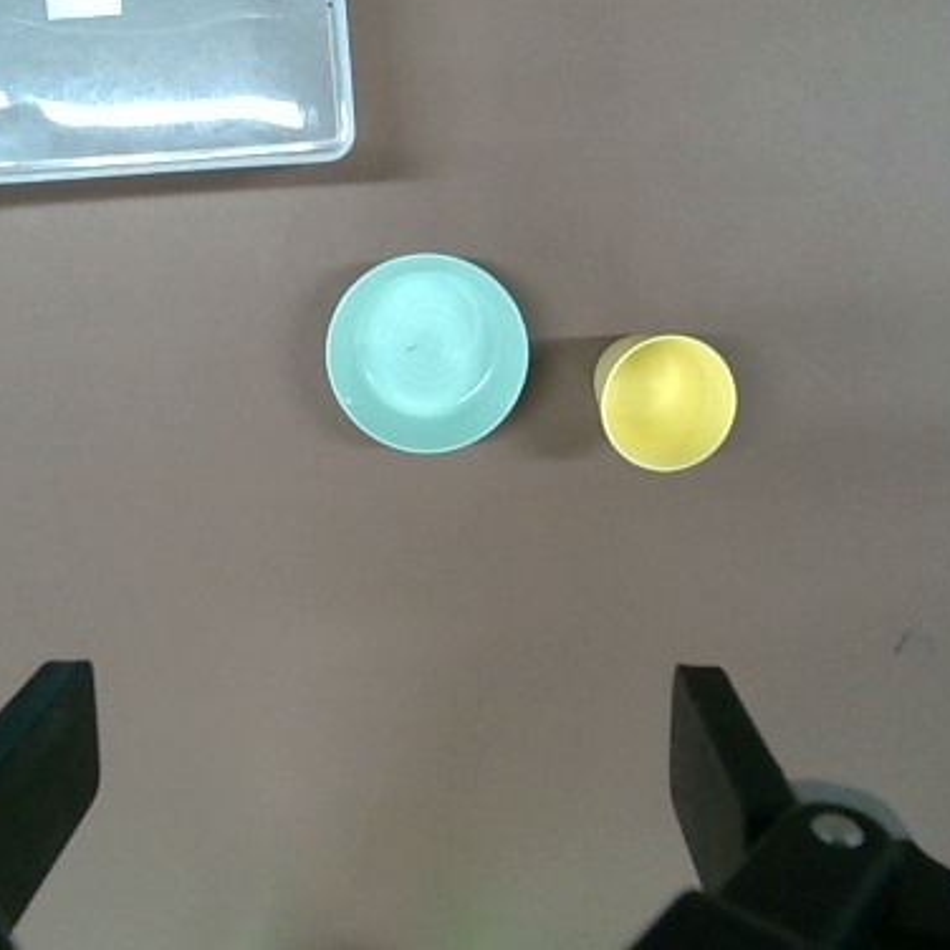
Would the cup appear on the left or right if this photo were shown unmirrored?

Right.

Bucketing x into two bins where bin 0 is the left half, which does the cup fall in, column 0 or column 1?

Column 1.

